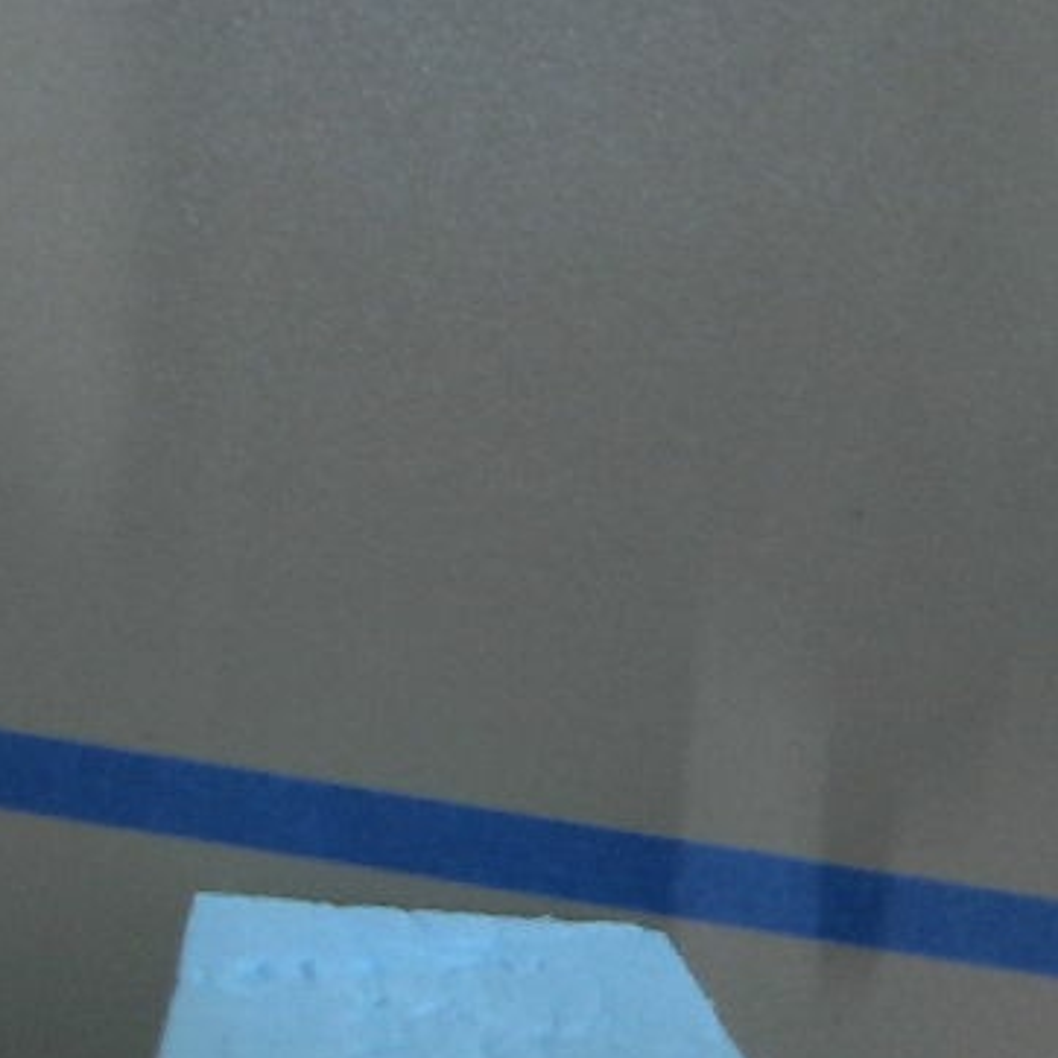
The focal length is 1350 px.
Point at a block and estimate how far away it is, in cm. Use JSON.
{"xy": [340, 1036], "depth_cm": 13.3}
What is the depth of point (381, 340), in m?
0.162
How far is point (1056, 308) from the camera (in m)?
0.162
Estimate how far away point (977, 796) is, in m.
0.168
